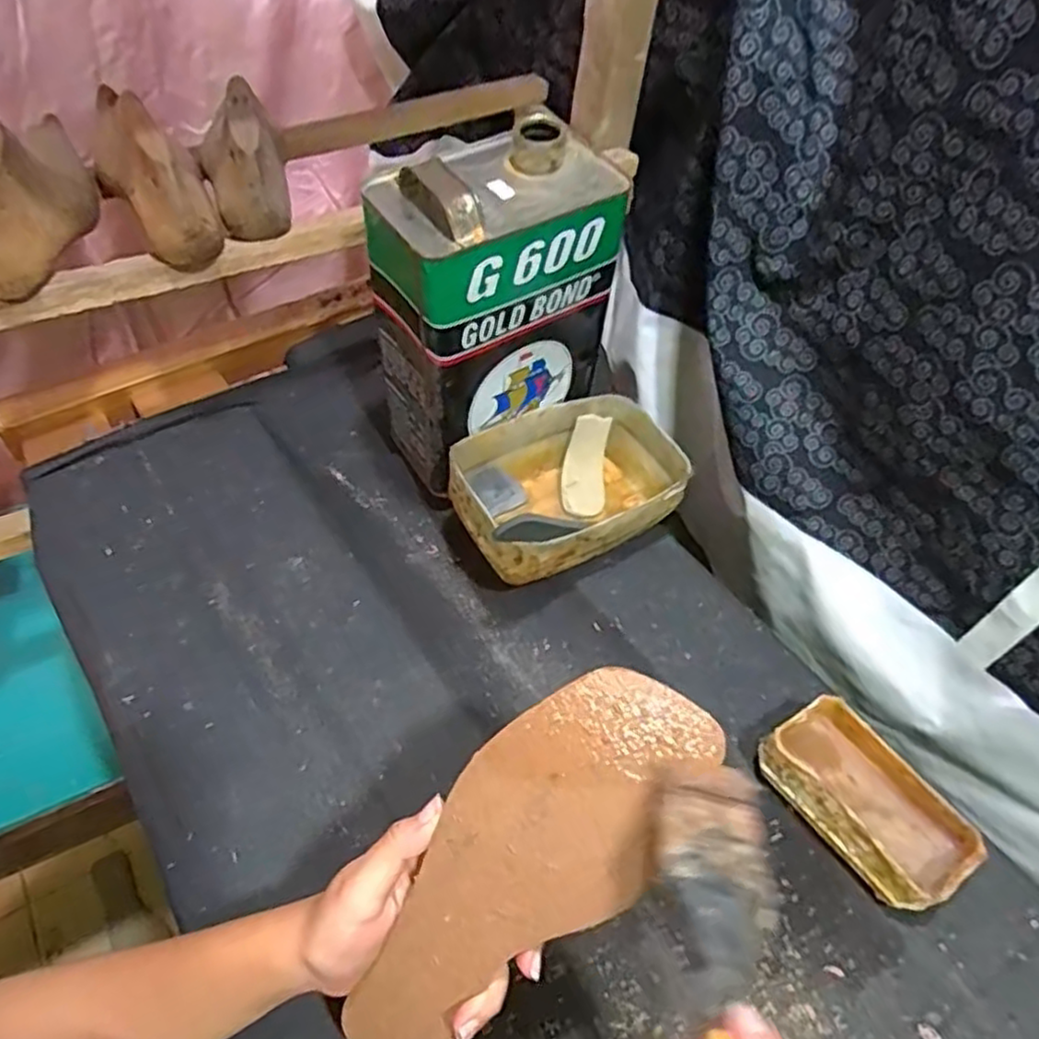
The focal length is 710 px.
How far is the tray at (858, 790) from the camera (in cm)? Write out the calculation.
Opposite edges: (781, 723), (956, 892)
Actual size ≈ 16.0 cm
Size in pixels = √((956 − 781)² + (892 − 723)²) = 243 px
Distance from the camera = focal length × actual size / size in pixels = 710 × 16.0 / 243 = 46.7 cm
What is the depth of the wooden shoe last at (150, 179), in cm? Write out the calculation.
Opposite edges: (96, 93), (220, 256)
Actual size ≈ 15.1 cm
Size in pixels = √((220 − 96)² + (256 − 93)²) = 205 px
Distance from the camera = focal length × actual size / size in pixels = 710 × 15.1 / 205 = 52.3 cm
